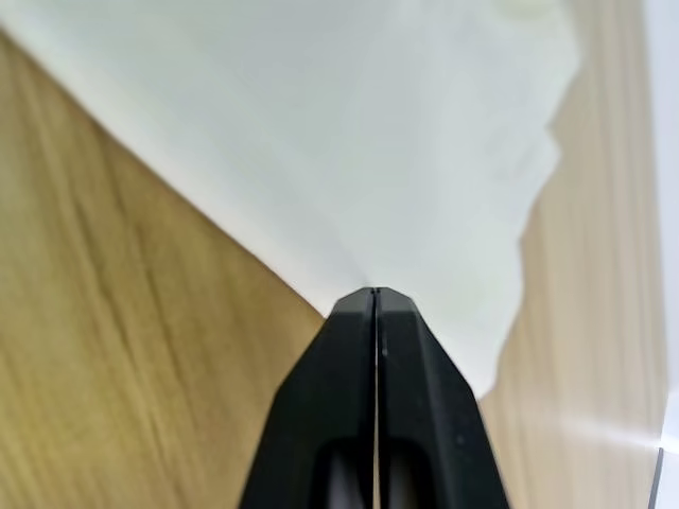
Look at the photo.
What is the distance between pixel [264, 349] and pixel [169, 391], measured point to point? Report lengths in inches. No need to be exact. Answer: About 1 inch
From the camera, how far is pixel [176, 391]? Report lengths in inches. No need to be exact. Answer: About 4 inches
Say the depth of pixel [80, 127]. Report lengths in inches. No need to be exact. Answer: About 3 inches
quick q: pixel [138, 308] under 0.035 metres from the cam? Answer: No
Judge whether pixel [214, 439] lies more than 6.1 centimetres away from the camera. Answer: Yes
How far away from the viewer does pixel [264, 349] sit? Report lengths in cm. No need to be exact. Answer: About 11 centimetres
